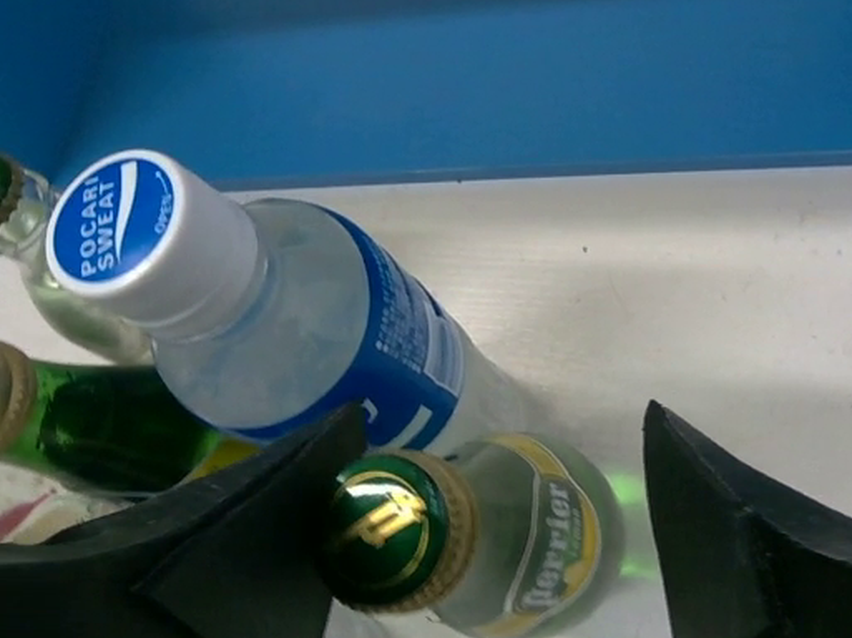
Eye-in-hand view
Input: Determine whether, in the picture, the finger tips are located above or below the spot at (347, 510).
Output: above
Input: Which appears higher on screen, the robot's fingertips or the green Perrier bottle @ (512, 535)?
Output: the robot's fingertips
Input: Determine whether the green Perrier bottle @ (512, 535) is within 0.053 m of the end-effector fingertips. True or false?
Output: true
